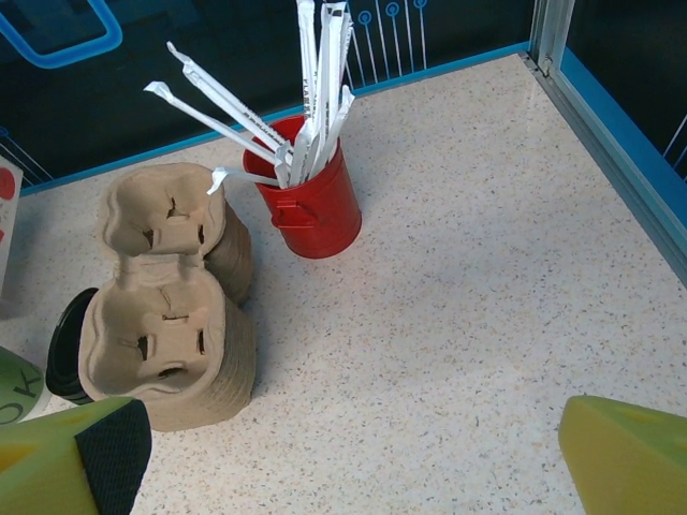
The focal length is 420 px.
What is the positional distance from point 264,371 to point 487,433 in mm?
204

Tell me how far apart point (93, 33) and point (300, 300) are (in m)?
0.42

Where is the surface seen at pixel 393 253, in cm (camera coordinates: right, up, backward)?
(5.0, 0.8, -44.0)

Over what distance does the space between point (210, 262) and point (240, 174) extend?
7.7 centimetres

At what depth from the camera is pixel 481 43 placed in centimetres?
59.5

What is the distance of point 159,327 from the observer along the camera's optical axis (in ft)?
1.14

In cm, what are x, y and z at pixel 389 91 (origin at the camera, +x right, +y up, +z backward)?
(6.2, 23.9, -58.9)

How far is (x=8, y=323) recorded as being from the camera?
0.51 metres

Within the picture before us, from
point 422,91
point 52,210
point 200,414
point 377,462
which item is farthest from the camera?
point 52,210

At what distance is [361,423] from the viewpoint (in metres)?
0.35

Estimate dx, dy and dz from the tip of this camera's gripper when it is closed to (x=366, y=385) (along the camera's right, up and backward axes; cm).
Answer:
(1.8, -7.5, -27.8)

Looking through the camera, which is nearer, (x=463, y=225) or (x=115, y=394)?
(x=115, y=394)

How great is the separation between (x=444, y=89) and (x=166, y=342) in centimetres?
46.7

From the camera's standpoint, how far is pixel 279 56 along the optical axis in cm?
57.1

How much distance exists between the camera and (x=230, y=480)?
0.35 m

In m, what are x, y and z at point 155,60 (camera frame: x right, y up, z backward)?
(-0.251, 0.266, -0.551)

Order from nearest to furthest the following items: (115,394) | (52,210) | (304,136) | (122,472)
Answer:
(122,472) < (115,394) < (304,136) < (52,210)

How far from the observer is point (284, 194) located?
1.206 ft

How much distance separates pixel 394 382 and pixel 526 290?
0.15 meters

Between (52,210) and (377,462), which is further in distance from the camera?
(52,210)

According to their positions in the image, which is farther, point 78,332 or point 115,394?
point 78,332

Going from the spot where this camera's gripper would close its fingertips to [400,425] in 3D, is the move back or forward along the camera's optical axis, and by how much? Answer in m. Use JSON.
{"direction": "forward", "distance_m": 0.254}

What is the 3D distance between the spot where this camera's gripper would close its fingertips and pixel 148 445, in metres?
0.05

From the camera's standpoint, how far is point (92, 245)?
0.55 m

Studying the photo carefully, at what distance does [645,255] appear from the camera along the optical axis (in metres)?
0.38

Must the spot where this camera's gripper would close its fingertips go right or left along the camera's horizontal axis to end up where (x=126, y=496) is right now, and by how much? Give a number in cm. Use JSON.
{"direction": "left", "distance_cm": 4.6}

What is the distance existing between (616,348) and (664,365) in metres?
0.03
